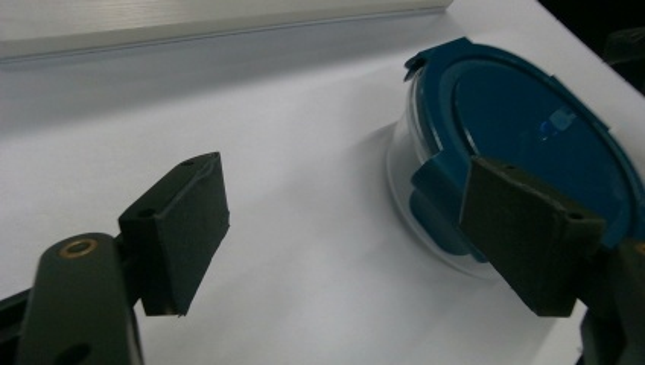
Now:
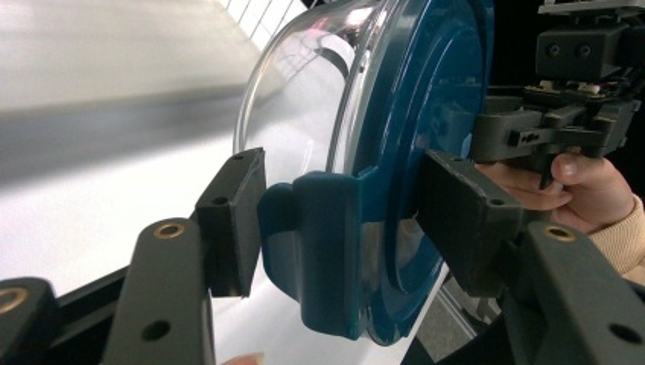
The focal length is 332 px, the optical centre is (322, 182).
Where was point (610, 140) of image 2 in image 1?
moved
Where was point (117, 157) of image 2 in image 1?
[313, 64]
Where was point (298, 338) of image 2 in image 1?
hidden
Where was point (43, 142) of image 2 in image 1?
[258, 48]
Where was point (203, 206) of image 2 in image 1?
on the gripper
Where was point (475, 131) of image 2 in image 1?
moved
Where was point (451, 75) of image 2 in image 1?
moved
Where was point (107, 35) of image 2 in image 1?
out of view
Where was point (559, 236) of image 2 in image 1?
on the gripper
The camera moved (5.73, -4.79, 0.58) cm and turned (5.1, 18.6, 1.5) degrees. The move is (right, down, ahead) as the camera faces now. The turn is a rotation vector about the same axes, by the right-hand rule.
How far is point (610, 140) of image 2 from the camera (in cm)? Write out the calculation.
In image 1: it moved, so can't triangulate
Depth ≈ 17.7 cm
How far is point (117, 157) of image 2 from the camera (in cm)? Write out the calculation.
In image 1: (313, 64)
Lens distortion: small
With the camera's turn undone = (313, 64) rotated by (-5.1, -18.6, -1.5) degrees = (199, 92)
Disparity in x = 199 - 117 = 82 px
Pixels from centre = 199 - 322 = -123 px
Depth = (focal length × move right - pixels from centre × move ahead) / disparity = (332 × 5.73 - (-123) × 0.58) / 82 = (1902.36 - (-71.34)) / 82 = 1973.7 / 82 = 24.1 cm
